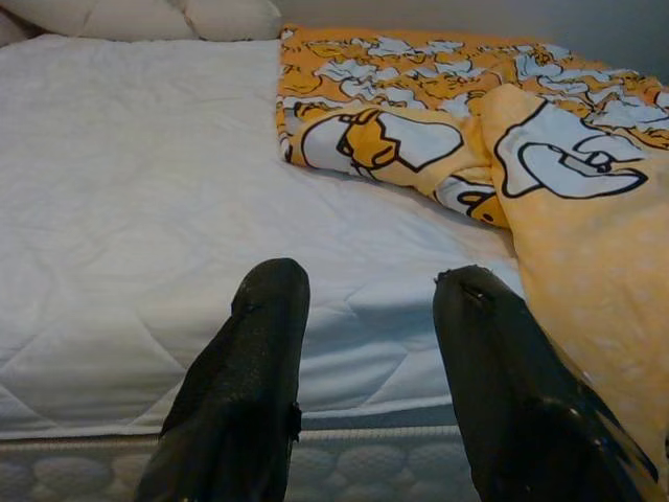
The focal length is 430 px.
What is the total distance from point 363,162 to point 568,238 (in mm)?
246

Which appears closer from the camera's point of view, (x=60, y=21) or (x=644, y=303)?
(x=644, y=303)

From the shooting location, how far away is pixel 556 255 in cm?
37.9

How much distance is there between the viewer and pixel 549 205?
410 mm

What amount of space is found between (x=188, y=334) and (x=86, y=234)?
7.28 inches

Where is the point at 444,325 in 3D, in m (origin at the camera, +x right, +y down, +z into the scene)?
(0.024, 0.017, 0.096)

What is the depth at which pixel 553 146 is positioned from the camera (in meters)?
0.49

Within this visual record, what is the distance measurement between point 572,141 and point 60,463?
623 mm

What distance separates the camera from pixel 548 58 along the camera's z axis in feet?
3.69

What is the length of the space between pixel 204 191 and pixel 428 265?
283mm

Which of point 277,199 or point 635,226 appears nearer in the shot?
point 635,226

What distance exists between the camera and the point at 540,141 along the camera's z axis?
1.641 ft

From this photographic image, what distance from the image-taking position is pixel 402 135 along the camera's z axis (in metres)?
0.51

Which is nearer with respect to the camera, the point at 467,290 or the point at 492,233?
the point at 467,290

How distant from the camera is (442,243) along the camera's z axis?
451 mm

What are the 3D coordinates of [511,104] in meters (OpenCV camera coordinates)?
(0.227, -0.194, 0.560)

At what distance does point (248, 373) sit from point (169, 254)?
389mm

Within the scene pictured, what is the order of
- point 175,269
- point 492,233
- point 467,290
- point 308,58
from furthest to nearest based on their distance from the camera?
point 308,58 → point 492,233 → point 175,269 → point 467,290

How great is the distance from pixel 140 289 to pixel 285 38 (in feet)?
3.25

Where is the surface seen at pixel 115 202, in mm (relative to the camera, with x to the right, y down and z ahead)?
(-256, -57, 489)

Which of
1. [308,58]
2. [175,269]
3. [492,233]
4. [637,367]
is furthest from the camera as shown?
[308,58]

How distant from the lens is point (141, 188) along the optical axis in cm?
51.6

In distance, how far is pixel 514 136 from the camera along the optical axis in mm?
501
